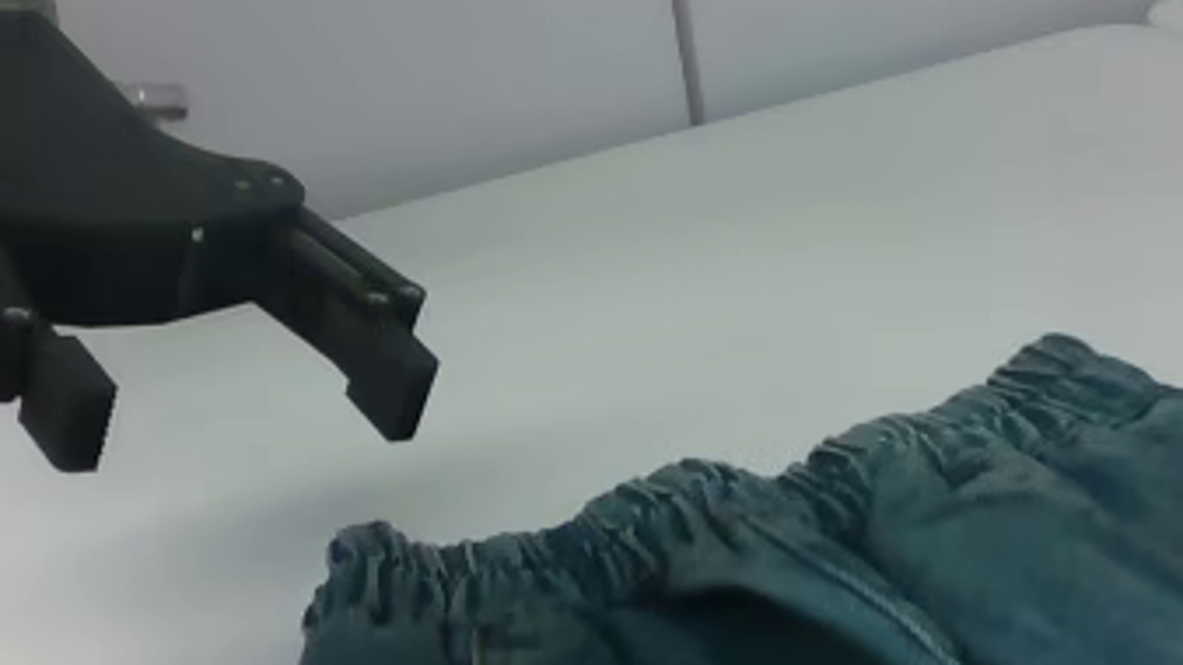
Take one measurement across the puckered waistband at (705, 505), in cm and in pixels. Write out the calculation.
Physical span ≈ 24.7 cm
Edge pixels: (310, 615), (1154, 382)
Span in pixels = √((1154 - 310)² + (615 - 382)²) = 876 px
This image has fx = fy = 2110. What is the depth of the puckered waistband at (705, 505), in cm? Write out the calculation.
Depth = focal length · physical span / span in pixels = 2110 · 24.7 / 876 = 59.5 cm
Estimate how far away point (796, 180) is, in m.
0.836
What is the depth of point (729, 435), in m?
0.639
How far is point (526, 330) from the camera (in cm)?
74.4
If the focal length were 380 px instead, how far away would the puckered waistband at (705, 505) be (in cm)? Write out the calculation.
Depth = focal length · physical span / span in pixels = 380 · 24.7 / 876 = 10.7 cm
